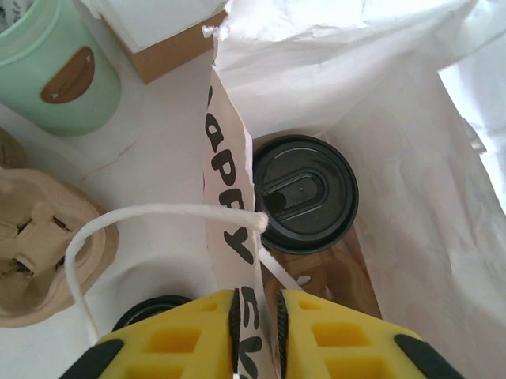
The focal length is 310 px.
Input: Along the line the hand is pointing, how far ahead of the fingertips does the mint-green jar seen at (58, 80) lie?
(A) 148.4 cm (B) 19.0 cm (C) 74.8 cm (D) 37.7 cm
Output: (B) 19.0 cm
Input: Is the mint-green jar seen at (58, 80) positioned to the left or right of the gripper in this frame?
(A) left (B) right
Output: (A) left
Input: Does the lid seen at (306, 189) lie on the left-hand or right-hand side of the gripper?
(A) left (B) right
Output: (B) right
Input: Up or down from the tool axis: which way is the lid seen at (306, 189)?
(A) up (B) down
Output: (B) down
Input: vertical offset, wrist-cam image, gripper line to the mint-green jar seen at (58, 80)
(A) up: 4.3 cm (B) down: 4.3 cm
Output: (A) up: 4.3 cm
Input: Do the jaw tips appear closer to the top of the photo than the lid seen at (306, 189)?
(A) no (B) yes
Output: (A) no
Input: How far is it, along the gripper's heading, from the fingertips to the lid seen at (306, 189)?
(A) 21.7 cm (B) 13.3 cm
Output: (B) 13.3 cm
